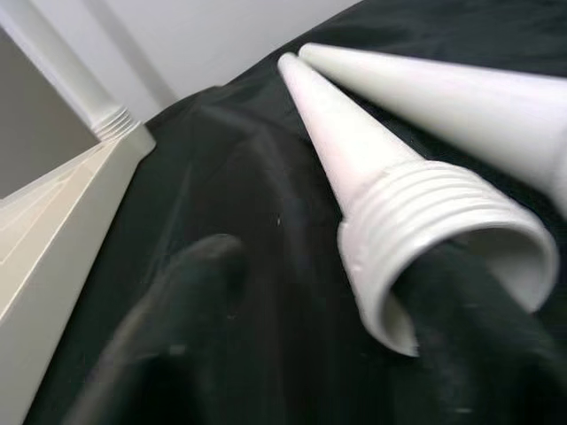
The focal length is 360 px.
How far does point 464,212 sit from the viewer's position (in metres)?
0.08

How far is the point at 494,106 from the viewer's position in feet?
0.47

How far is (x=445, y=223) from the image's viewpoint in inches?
3.00

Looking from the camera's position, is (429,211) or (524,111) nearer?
(429,211)

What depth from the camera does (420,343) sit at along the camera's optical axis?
0.07 m

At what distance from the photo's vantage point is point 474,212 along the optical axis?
0.08 meters

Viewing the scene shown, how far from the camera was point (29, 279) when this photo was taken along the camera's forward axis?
208 millimetres

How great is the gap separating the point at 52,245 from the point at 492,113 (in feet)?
0.87

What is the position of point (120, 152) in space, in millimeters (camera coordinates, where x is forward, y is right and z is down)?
(406, -185, -62)

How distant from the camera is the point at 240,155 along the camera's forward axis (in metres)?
0.28

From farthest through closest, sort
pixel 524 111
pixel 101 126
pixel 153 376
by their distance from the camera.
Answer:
1. pixel 101 126
2. pixel 524 111
3. pixel 153 376

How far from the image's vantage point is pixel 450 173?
0.10 metres

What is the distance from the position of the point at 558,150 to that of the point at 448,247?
73mm

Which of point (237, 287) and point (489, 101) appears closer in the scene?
point (237, 287)

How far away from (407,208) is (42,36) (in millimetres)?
486

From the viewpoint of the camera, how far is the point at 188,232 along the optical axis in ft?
0.78

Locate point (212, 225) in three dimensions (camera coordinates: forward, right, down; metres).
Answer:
(0.231, -0.045, 0.011)

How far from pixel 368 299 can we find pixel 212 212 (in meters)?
0.17

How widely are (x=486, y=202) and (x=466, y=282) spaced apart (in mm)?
25

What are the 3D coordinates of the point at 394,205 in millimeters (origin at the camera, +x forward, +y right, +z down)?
(88, 27, 0)

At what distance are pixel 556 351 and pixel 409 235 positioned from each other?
0.101 feet

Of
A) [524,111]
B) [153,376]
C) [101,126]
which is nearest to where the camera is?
[153,376]

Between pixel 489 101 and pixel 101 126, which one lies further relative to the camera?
pixel 101 126
